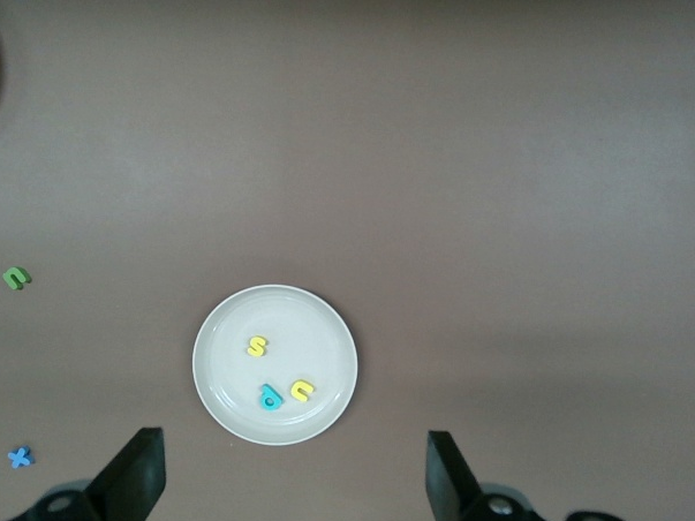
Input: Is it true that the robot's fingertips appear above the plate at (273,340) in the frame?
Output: No.
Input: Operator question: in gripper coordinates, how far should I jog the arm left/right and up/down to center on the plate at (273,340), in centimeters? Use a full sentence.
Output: To center the plate at (273,340) on the tool axis, the gripper moves 5.3 cm left and 6.1 cm down.
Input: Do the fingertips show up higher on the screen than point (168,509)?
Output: Yes.
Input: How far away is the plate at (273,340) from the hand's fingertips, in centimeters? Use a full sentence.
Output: The Euclidean distance from the gripper fingertips to the plate at (273,340) is 38.8 cm.
